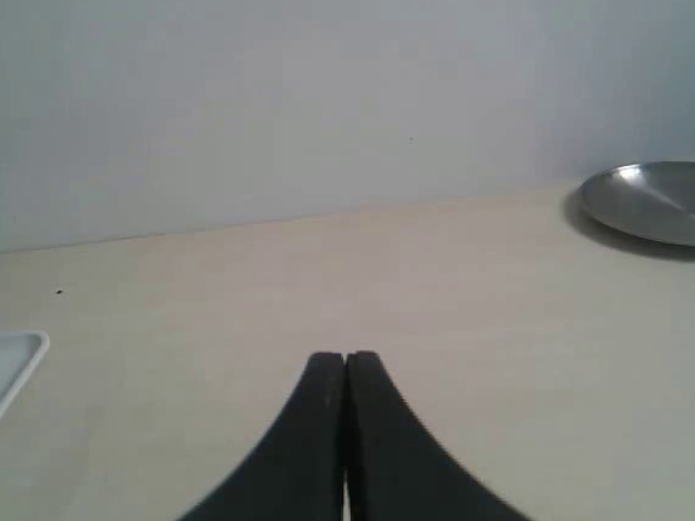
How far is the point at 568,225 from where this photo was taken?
0.60 meters

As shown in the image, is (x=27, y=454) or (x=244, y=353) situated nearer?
(x=27, y=454)

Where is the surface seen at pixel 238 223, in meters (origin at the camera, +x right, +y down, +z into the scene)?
(-0.125, -0.042, 0.681)

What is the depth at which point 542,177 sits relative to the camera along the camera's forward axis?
2.217 feet

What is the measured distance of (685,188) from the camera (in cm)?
63.1

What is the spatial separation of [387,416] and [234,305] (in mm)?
454

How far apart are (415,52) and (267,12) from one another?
0.491ft

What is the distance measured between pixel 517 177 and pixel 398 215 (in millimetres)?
142

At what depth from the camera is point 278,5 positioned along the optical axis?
555 millimetres

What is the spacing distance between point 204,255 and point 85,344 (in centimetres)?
15.9

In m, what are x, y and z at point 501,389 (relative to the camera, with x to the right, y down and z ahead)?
(0.103, 0.086, 0.408)

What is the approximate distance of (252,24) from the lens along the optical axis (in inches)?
22.17

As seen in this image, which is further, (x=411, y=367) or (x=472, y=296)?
(x=472, y=296)

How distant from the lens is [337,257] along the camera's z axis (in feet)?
1.94

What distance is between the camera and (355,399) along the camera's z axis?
96 mm

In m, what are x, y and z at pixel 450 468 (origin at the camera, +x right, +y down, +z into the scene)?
(0.013, 0.026, 0.078)

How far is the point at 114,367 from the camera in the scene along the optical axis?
47.3cm

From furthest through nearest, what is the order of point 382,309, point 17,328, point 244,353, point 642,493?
point 17,328 → point 382,309 → point 244,353 → point 642,493

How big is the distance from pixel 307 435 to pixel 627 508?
30.0 centimetres

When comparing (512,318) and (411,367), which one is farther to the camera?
(512,318)

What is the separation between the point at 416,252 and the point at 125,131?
0.33 meters

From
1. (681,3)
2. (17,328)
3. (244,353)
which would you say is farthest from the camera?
(681,3)

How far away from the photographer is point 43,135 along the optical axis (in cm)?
61.2
